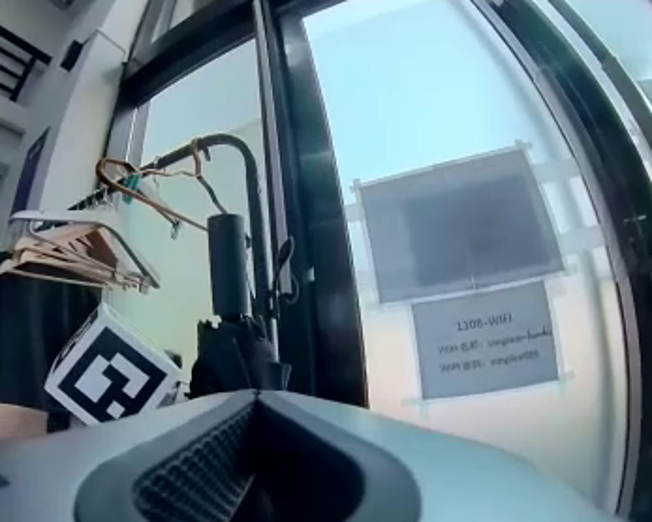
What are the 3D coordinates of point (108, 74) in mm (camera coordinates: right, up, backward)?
(-1136, 1032, -1071)

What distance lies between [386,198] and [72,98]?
4.709 feet

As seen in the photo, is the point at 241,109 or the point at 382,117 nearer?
the point at 382,117

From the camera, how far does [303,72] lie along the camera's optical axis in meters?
0.838

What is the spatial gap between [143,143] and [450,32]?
1.355 meters

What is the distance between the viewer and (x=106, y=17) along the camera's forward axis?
3.381 feet

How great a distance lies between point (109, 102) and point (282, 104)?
108.6 centimetres

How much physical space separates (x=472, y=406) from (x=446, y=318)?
19.2 centimetres

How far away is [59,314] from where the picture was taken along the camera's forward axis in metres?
0.559

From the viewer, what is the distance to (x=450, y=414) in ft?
1.834

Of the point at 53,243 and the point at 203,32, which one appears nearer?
the point at 53,243

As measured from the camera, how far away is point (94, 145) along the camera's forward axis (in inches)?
39.03

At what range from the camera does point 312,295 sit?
67.7 cm

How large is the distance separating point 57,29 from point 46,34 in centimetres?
17.8

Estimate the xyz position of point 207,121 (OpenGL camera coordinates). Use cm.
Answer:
(-46.1, 57.2, -100.3)

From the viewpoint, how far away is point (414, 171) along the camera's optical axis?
0.680 m

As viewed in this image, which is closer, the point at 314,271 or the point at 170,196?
the point at 314,271

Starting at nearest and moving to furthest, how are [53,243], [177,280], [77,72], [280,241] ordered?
[53,243] < [280,241] < [177,280] < [77,72]

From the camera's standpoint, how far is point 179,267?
84.2 cm

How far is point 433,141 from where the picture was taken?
0.681 metres

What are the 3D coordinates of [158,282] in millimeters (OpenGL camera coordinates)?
(-454, -64, -692)

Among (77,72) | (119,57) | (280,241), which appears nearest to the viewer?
(280,241)

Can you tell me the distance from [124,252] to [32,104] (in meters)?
2.025
